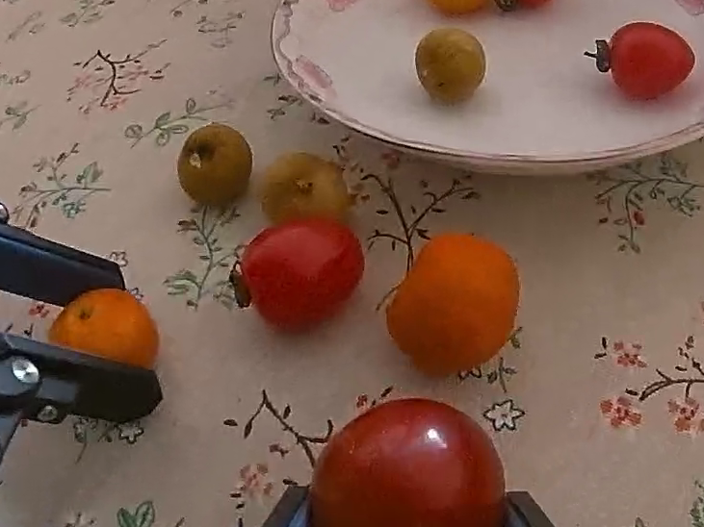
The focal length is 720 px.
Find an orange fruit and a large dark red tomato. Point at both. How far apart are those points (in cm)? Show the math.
Orange fruit: at (455, 304), depth ≈ 17.5 cm
Large dark red tomato: at (406, 490), depth ≈ 12.4 cm
Difference in the image plane ≈ 3.7 cm
Depth difference = 17.5 - 12.4 = 5.1 cm
Straight-line distance = sqrt(difference in the image plane^2 + depth difference^2) = sqrt(3.7^2 + 5.1^2) = 6.3 cm
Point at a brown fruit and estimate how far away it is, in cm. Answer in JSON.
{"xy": [214, 157], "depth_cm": 22.4}
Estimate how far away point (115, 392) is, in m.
0.176
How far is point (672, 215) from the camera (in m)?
0.218
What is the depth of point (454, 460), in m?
0.127
